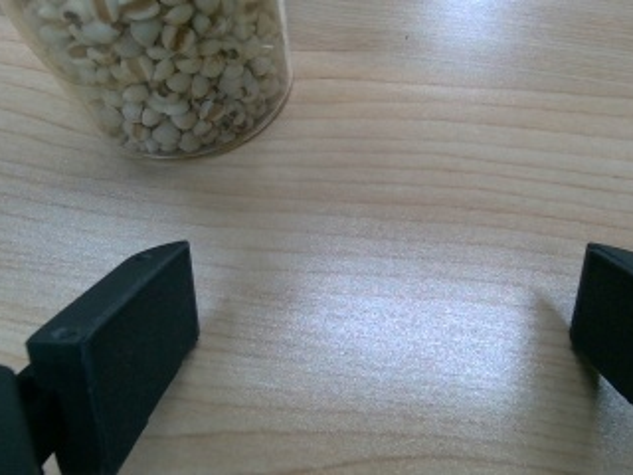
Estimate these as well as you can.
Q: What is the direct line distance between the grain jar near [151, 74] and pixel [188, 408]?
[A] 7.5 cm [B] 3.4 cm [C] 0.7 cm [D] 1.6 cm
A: [A]
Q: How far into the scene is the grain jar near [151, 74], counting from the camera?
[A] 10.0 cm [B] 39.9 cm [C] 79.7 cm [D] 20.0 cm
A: [A]
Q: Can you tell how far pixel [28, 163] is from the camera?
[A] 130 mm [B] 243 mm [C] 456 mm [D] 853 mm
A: [A]
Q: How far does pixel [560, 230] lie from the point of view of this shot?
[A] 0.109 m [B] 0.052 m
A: [A]
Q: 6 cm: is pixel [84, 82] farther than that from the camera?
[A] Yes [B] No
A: [A]
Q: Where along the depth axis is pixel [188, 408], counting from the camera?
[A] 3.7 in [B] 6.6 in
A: [A]
